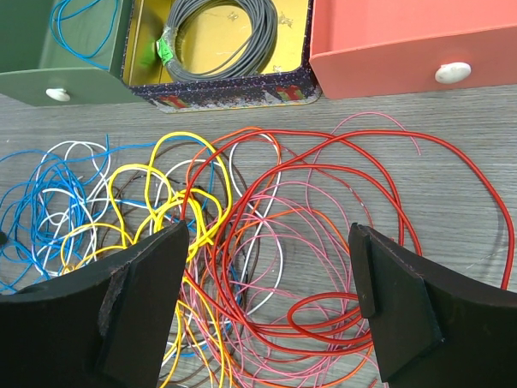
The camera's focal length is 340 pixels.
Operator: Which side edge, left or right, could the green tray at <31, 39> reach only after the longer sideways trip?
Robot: right
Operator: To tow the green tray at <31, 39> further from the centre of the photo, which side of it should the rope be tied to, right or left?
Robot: left
